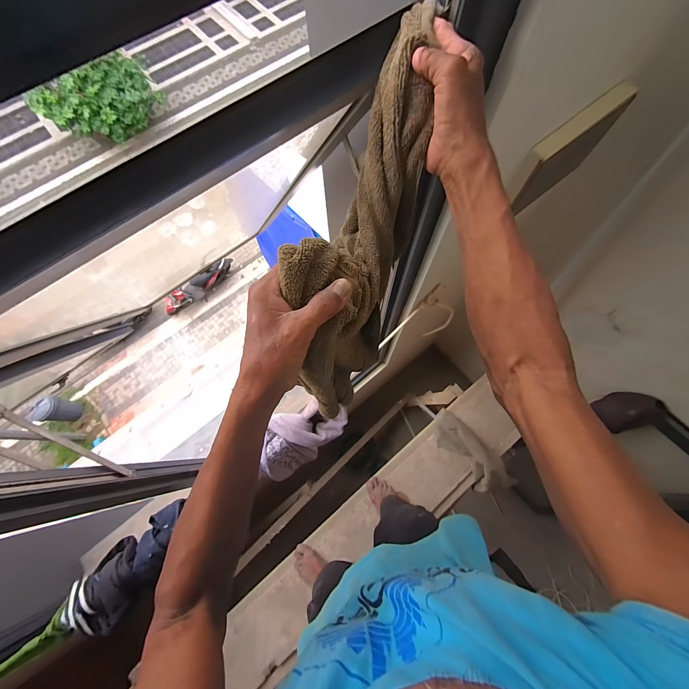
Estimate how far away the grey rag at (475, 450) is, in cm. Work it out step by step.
Edges: (440, 410), (505, 488)
Actual size ≈ 41.8 cm
Size in pixels = √((505 - 440)² + (488 - 410)²) = 102 px
Focal length ≈ 300 px
Depth = focal length × actual size / size in pixels = 300 × 41.8 / 102 = 122.9 cm
